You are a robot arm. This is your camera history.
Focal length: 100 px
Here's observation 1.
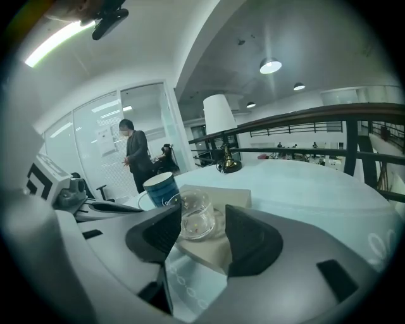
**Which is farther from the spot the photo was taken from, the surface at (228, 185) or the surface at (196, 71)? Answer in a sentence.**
The surface at (196, 71) sits farther back.

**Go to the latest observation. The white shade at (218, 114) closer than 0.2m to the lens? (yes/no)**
No.

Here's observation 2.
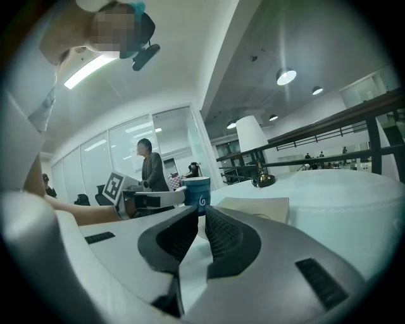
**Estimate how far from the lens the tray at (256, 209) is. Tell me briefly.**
Maybe 0.23m.

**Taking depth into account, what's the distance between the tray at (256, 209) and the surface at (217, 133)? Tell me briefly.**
Best guess: 4.56m.

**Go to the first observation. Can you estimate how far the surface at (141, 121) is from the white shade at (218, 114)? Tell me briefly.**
About 3.88m apart.

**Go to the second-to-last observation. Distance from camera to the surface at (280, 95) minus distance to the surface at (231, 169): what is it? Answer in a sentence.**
That's about 2.52m.

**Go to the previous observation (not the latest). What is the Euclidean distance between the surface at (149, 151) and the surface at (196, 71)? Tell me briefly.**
Roughly 3.48m in a straight line.

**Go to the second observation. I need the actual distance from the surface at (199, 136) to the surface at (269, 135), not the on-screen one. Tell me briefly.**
Estimated: 4.87m.

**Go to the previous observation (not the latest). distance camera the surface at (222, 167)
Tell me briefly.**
Roughly 0.47m from the viewpoint.

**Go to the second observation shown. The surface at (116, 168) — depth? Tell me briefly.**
1.57m or so.

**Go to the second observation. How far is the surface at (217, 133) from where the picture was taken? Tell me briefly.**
About 4.51m.

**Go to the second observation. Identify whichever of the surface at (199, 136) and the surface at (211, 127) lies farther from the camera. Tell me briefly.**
The surface at (211, 127), I'd say.

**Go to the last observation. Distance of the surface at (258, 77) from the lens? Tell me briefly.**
Depth: 2.27m.

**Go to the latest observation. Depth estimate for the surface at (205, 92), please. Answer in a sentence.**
It's roughly 1.48m from the lens.

